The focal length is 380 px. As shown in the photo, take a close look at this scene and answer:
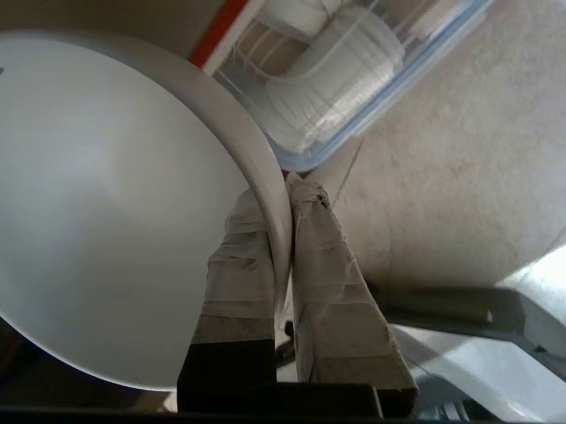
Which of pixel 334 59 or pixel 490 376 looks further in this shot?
pixel 490 376

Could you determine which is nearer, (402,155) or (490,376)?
(490,376)

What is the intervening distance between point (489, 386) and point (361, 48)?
427mm

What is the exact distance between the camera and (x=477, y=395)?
49.0 cm

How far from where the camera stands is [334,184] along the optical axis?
0.70 metres

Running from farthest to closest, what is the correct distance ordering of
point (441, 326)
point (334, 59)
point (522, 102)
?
point (522, 102) > point (441, 326) > point (334, 59)

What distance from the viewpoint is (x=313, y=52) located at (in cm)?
35.6

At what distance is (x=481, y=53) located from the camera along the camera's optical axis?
0.56m

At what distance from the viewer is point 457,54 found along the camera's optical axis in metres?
0.58

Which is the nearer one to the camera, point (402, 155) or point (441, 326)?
point (441, 326)

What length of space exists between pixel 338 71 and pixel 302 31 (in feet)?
0.19

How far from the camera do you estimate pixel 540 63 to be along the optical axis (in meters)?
0.55

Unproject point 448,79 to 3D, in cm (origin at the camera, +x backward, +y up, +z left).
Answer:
(-58.9, 19.8, -24.6)

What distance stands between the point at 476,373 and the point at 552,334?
14.1 cm

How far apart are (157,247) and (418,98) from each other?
0.56 m

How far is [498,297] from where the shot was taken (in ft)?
1.95

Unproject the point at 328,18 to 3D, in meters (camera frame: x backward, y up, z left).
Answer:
(-0.358, 0.181, -0.041)

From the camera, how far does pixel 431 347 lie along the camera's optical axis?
0.48 meters

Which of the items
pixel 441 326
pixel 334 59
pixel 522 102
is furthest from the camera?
pixel 522 102

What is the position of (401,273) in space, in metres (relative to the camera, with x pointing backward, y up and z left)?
(-0.721, -0.114, -0.217)

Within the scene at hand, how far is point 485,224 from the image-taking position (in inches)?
25.33

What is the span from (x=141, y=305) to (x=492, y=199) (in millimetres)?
624

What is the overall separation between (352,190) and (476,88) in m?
0.24
